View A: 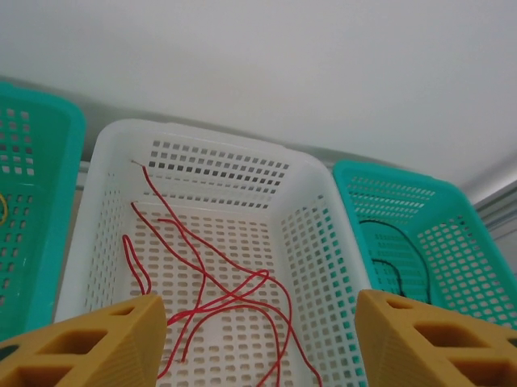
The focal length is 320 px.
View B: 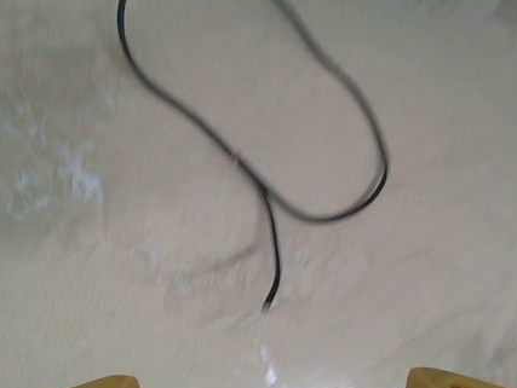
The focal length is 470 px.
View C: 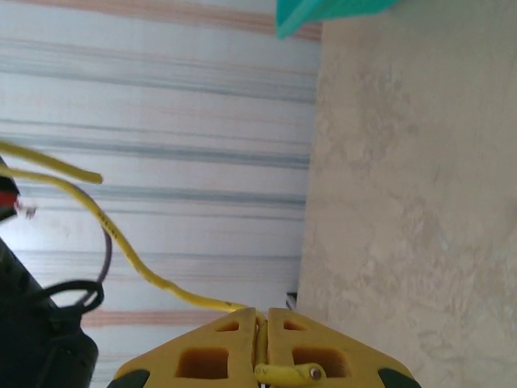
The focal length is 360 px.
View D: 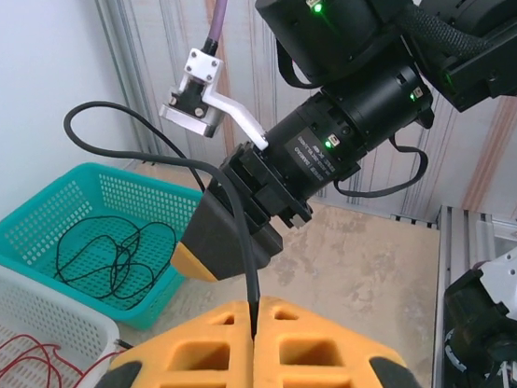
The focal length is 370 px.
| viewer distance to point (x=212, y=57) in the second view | 10.2 in |
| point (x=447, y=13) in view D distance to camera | 8.4 in |
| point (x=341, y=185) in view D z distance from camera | 32.1 in |
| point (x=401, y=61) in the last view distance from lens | 8.6 in |
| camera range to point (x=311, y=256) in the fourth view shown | 26.4 in |
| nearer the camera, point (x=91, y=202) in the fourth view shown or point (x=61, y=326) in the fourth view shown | point (x=61, y=326) in the fourth view shown |
